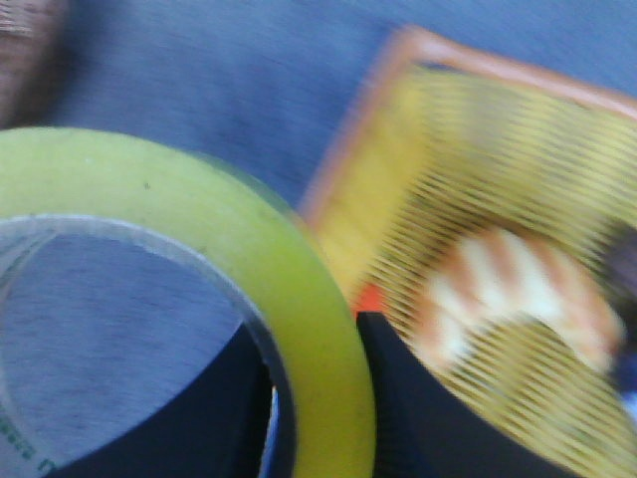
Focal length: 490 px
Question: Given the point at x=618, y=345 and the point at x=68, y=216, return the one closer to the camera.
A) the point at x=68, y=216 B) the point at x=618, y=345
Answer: A

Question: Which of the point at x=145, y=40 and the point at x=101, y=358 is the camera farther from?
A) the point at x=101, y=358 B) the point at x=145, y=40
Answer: B

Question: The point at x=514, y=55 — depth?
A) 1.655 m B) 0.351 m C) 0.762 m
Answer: B

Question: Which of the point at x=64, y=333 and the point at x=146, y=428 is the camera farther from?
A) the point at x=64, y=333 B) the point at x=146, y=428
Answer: A

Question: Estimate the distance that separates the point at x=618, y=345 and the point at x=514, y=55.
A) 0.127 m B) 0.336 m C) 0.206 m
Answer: C

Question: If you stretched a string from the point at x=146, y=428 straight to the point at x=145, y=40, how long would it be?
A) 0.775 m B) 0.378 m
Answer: B

